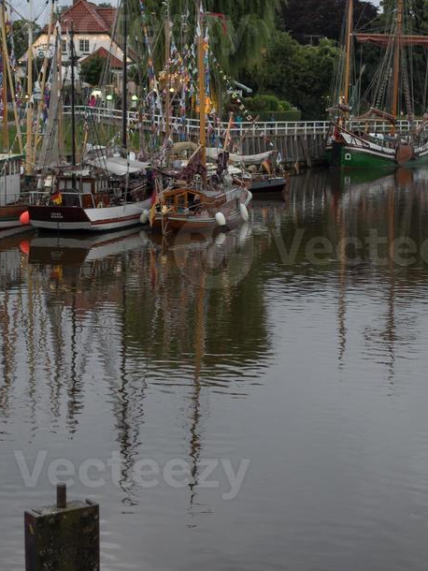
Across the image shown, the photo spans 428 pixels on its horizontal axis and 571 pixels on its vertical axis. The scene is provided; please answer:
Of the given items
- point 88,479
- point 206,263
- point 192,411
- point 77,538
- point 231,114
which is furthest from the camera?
point 231,114

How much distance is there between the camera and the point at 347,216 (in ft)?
167

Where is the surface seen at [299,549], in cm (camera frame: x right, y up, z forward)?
(108, -332, 1399)

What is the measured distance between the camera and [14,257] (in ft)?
121

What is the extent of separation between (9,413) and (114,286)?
497 inches

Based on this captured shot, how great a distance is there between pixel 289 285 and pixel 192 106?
36.6 metres

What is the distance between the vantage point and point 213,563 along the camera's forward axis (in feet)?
44.5

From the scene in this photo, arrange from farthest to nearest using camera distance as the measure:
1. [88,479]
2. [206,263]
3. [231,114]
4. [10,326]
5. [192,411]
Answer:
[231,114], [206,263], [10,326], [192,411], [88,479]

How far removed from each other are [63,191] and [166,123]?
8.30 meters

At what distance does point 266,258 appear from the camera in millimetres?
37843

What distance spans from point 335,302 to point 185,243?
12.2 m

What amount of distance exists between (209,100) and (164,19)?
830 centimetres

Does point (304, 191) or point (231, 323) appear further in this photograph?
point (304, 191)

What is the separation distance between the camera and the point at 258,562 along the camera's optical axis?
13608mm

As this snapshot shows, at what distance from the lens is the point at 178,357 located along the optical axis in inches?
924

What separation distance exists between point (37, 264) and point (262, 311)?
10204 mm

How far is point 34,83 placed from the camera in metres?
62.4

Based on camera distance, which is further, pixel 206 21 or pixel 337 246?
pixel 206 21

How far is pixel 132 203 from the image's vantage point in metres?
43.9

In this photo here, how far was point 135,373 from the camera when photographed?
22.2 metres

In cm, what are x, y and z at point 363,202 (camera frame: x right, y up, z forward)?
(788, 436, 5804)

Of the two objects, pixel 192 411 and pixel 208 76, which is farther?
pixel 208 76

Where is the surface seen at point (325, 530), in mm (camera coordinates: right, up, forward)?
(1462, -3204, 14549)
